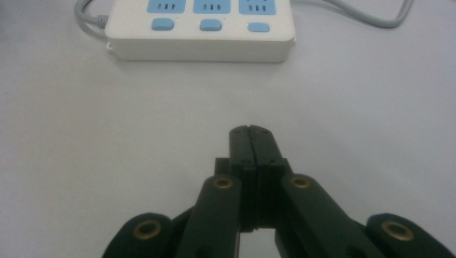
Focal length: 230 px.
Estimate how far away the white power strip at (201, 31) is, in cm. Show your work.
True span ≈ 16.4 cm
Opposite edges: (105, 31), (294, 31)
Span in the image = 294 - 105 = 189 px
Distance from the camera = focal length * true span / span in the image = 230 * 16.4 / 189 = 20.0 cm
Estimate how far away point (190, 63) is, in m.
0.222
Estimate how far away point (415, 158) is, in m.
0.183
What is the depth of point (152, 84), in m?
0.211
